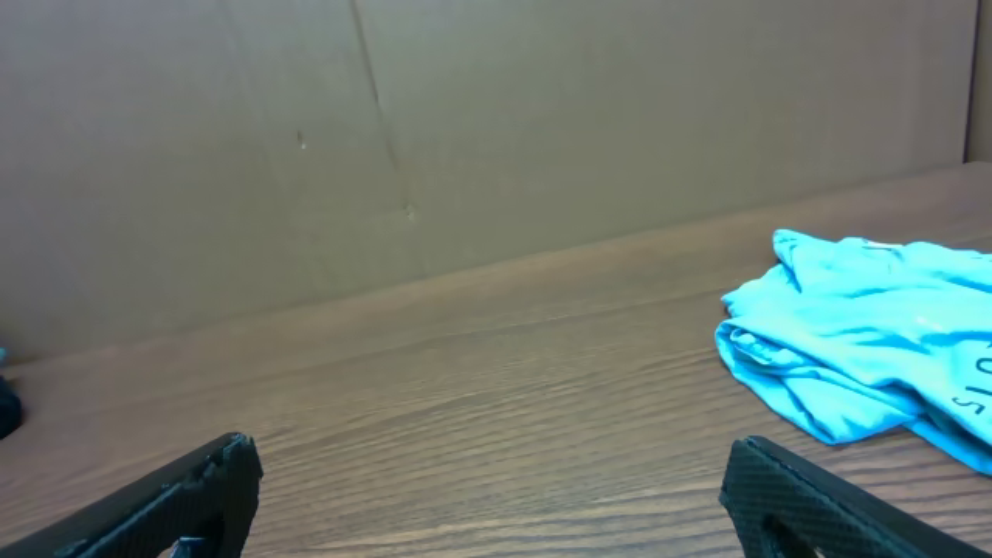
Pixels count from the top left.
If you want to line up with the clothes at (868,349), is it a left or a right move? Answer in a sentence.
I'd say right.

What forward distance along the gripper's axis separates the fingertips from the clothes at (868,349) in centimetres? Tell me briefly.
19.9 centimetres more.

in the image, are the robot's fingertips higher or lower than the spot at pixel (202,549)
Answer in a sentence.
The robot's fingertips are higher in the image.

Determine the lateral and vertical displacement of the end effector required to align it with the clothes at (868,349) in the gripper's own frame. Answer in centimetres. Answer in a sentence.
Go 23.9 centimetres to the right and 10.2 centimetres down.

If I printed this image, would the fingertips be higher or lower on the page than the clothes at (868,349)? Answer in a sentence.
The fingertips are lower in the image.

